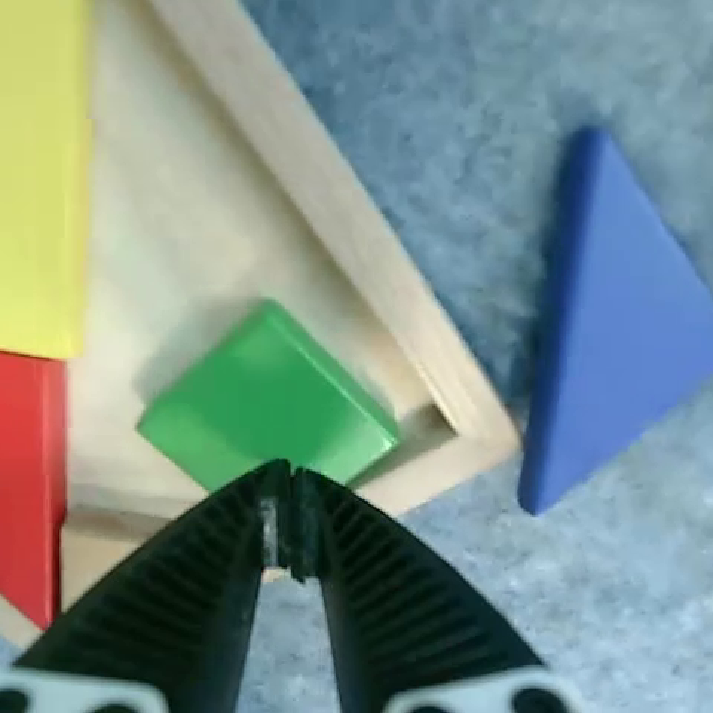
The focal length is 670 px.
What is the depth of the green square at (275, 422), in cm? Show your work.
Physical span ≈ 3.6 cm
Edge pixels: (208, 490), (336, 361)
Apparent span = √((336 − 208)² + (490 − 361)²) = 182 px
Depth = focal length × physical span / apparent span = 670 × 3.6 / 182 = 13.3 cm
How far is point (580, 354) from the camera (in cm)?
11.6
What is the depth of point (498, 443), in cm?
12.6
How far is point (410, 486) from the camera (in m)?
0.130
